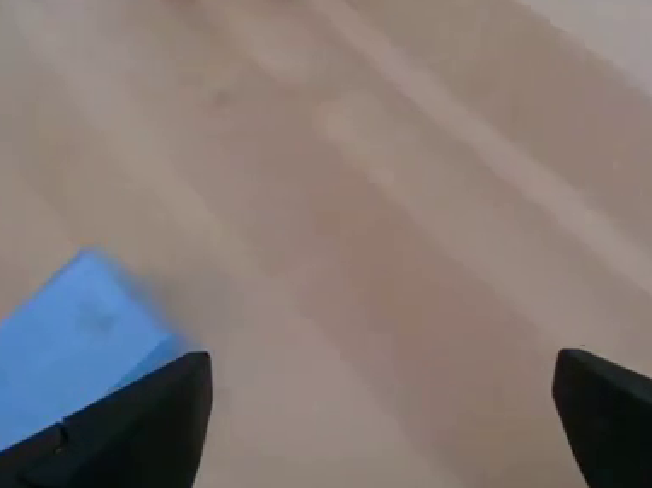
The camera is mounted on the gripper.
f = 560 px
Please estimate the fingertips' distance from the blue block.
0.094 metres
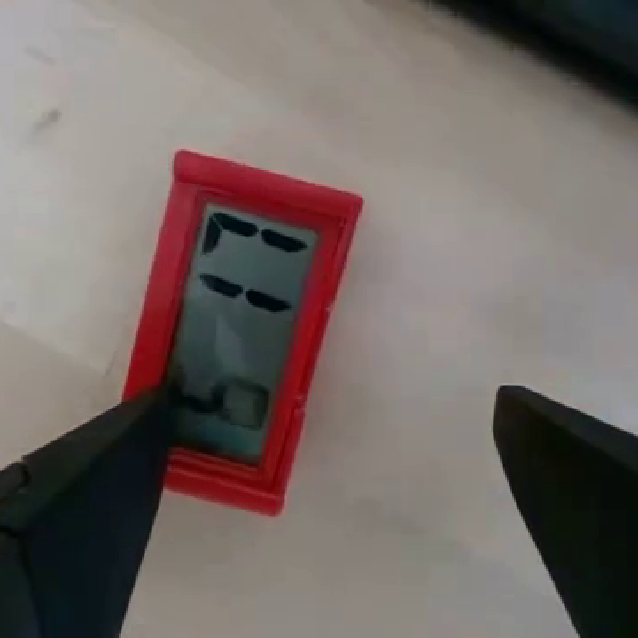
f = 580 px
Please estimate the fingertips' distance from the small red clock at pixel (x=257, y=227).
0.038 metres
